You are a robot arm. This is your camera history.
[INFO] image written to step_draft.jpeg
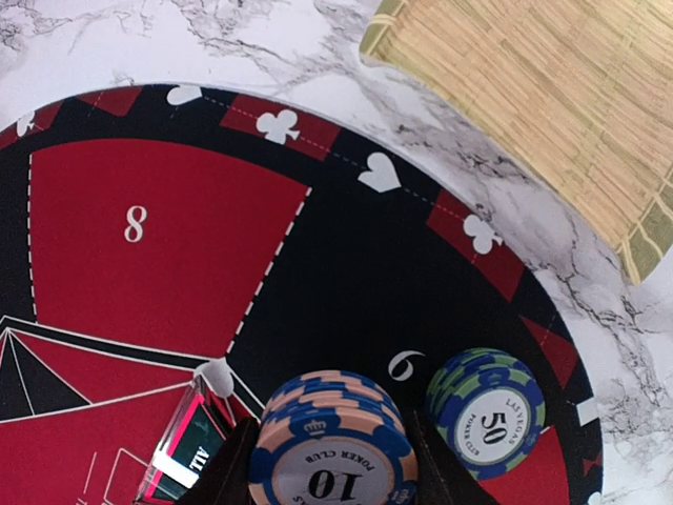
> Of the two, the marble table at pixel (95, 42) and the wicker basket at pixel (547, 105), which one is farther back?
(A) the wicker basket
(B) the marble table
(B) the marble table
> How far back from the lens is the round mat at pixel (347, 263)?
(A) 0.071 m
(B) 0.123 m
(B) 0.123 m
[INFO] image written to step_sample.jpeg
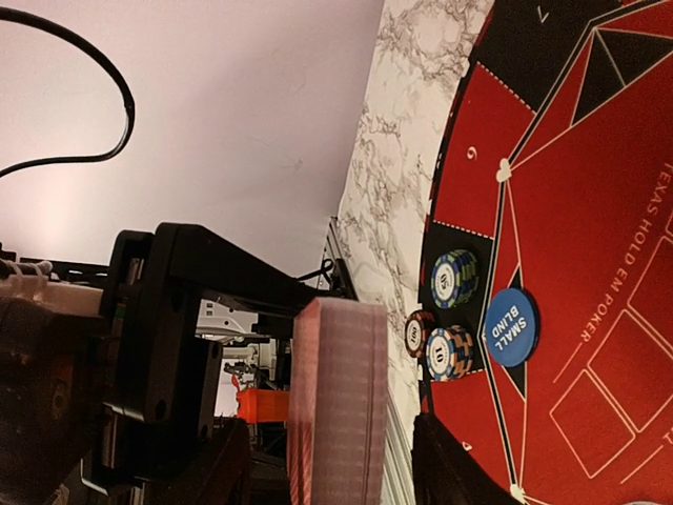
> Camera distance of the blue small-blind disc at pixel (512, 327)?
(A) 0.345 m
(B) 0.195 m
(B) 0.195 m
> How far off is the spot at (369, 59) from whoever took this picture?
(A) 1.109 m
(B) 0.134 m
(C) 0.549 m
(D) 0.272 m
(C) 0.549 m
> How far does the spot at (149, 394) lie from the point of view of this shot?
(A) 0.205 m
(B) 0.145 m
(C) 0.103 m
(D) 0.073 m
(C) 0.103 m
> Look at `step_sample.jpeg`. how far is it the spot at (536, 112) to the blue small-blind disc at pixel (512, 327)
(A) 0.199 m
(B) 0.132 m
(B) 0.132 m
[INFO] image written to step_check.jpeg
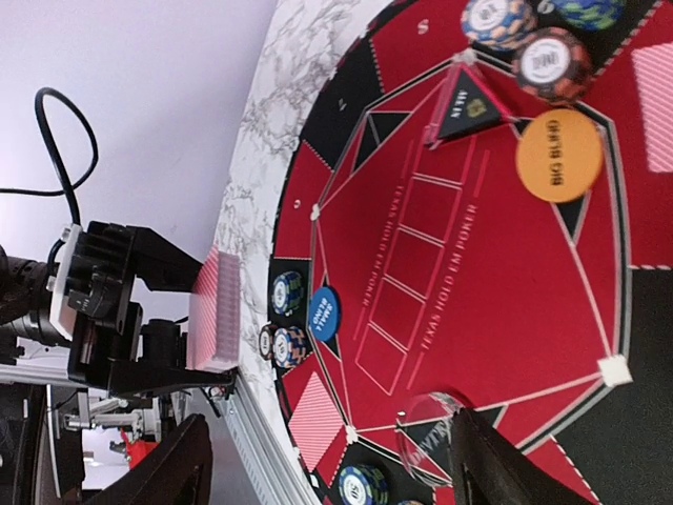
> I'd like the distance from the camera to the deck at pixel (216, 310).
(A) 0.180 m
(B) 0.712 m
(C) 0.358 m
(A) 0.180 m
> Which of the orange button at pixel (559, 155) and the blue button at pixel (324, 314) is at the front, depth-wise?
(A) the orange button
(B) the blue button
(A) the orange button
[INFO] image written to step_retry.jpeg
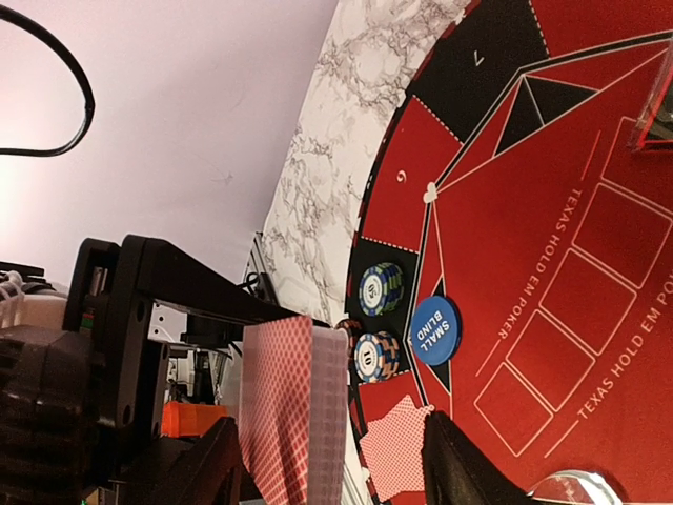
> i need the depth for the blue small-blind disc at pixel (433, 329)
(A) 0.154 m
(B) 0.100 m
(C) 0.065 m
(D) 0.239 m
(D) 0.239 m
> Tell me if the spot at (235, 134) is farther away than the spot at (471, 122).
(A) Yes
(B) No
(A) Yes
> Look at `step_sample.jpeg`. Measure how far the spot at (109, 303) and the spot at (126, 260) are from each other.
0.017 m
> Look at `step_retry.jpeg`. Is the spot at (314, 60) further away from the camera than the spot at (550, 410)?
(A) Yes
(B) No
(A) Yes
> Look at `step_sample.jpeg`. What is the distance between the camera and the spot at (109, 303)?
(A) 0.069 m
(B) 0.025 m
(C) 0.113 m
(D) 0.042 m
(C) 0.113 m
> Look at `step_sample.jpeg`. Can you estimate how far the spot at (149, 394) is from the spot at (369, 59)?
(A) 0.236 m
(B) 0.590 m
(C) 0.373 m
(B) 0.590 m
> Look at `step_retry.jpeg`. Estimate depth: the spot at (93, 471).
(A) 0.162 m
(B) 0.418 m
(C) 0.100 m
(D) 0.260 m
(C) 0.100 m
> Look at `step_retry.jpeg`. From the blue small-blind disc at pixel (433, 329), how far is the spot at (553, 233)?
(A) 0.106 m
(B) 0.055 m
(A) 0.106 m
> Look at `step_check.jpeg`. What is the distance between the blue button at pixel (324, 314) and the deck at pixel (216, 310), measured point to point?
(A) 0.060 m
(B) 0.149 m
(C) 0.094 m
(B) 0.149 m
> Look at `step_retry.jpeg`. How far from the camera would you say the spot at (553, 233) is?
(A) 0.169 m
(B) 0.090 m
(A) 0.169 m
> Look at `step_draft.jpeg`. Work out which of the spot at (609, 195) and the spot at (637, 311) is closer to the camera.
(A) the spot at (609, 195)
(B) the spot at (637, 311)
(A) the spot at (609, 195)
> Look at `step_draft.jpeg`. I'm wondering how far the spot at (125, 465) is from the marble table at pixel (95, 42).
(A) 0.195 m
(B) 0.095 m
(A) 0.195 m
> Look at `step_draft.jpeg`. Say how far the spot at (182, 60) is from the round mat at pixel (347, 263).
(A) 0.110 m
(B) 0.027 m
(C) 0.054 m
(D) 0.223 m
(A) 0.110 m
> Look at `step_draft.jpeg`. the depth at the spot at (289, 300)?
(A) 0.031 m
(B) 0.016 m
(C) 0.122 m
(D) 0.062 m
(C) 0.122 m
